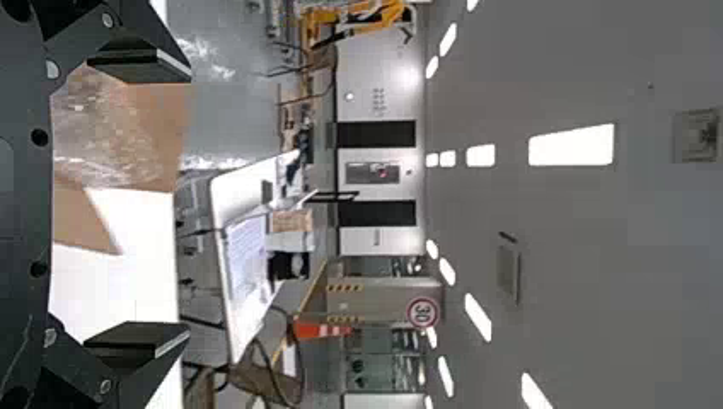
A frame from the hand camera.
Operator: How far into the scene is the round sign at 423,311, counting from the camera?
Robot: 493.7 centimetres
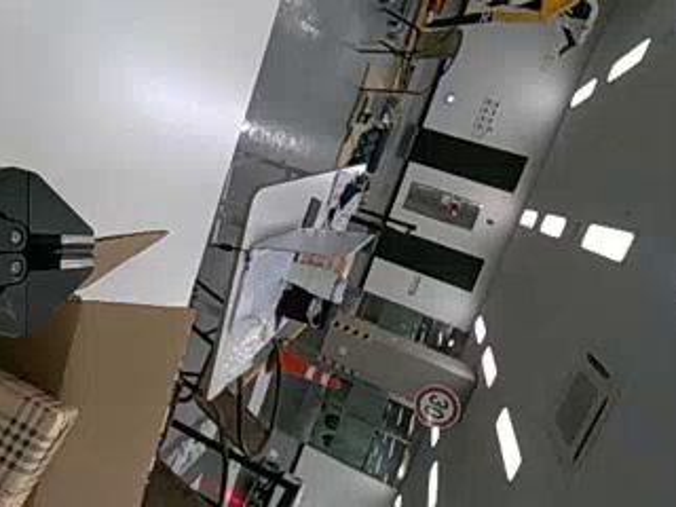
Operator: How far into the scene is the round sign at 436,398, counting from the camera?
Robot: 466.2 centimetres
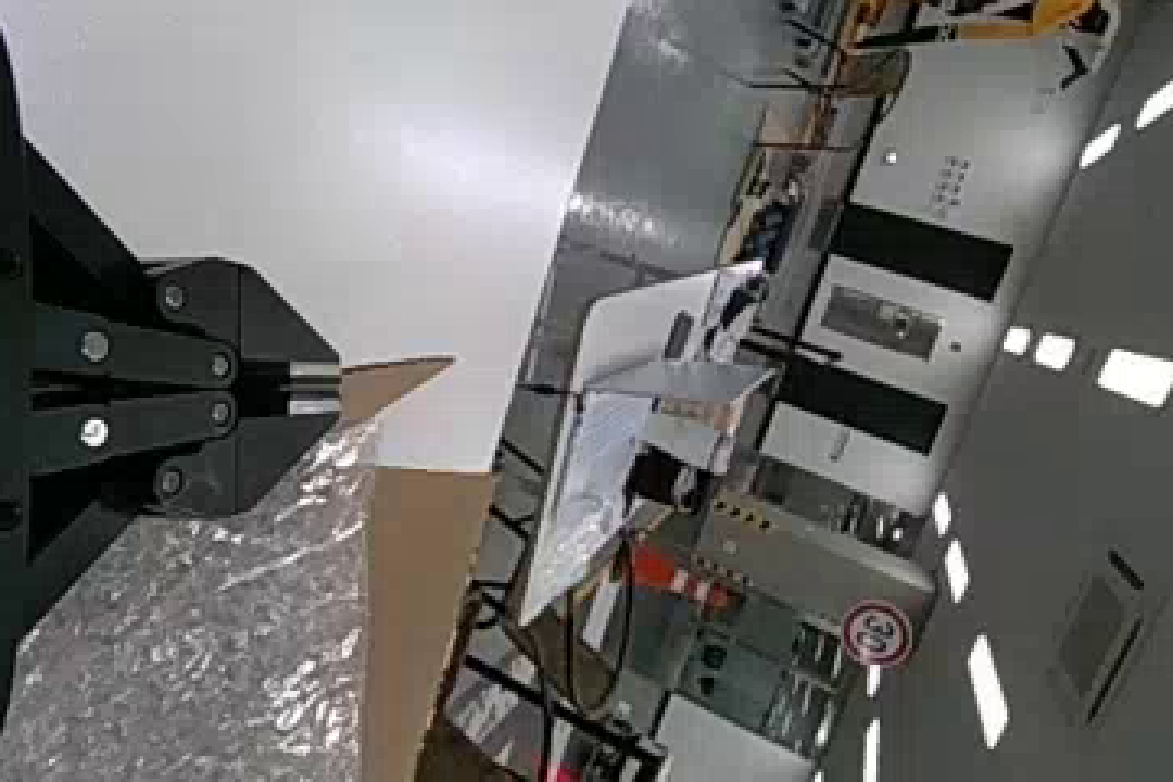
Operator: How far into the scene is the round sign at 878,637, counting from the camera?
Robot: 464.9 centimetres
